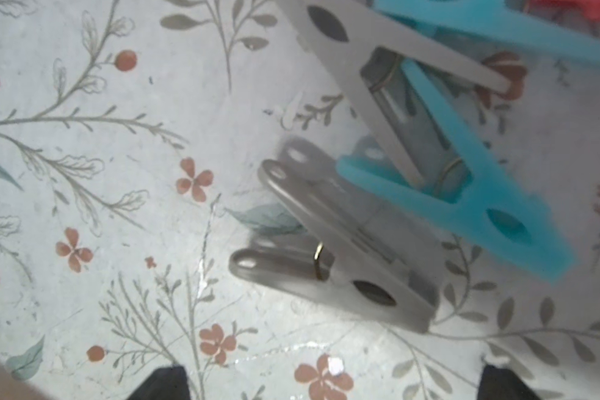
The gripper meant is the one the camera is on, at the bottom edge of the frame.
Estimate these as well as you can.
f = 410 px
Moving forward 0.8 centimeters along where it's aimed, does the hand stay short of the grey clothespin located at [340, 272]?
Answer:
Yes
